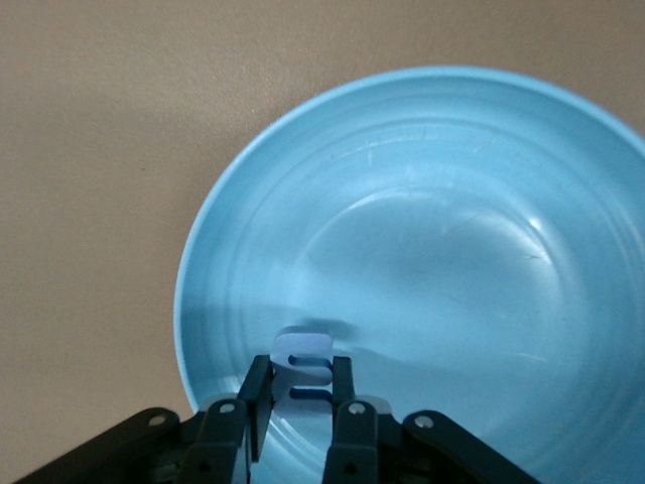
At what distance from the camera does point (x=289, y=164) appear? Answer in metres.
Around 0.154 m.
Does point (x=523, y=41) fall at a range of less than 0.1 m from the camera? Answer yes or no.
No
How far into the scene is point (x=374, y=159), counting from the camera? Answer in metres.
Estimated at 0.156 m.
Give me the range from the camera to point (x=552, y=209). Answer in metres.
About 0.151 m from the camera.
In this image, is point (x=241, y=45) over 0.068 m away from the camera? Answer yes or no.
Yes
does point (x=311, y=19) sit further than 0.082 m away from the lens
Answer yes or no.
Yes
